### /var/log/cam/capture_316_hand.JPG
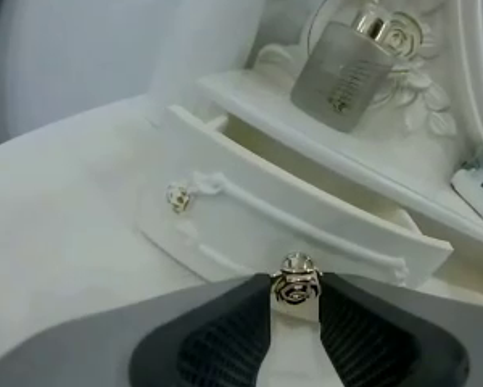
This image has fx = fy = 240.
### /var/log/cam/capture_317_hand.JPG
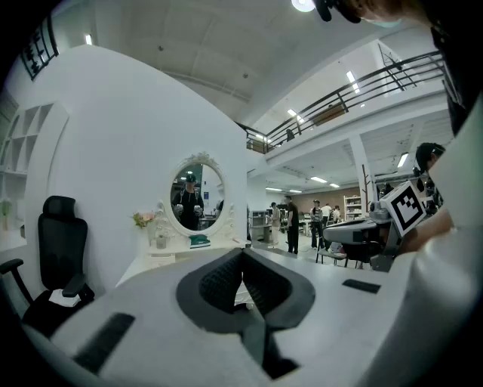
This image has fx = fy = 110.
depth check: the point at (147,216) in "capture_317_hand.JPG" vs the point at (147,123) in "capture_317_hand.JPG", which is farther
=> the point at (147,123) in "capture_317_hand.JPG"
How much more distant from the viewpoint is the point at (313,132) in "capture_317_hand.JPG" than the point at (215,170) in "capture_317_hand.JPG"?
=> 123.6 cm
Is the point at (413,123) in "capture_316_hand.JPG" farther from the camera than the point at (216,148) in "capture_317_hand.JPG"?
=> no
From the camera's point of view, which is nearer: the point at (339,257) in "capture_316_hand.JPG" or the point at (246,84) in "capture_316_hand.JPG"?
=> the point at (339,257) in "capture_316_hand.JPG"
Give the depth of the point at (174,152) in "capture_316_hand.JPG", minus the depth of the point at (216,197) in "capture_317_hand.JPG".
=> -90.8 cm
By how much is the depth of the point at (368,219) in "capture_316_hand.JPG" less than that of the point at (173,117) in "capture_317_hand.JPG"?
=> 73.4 cm
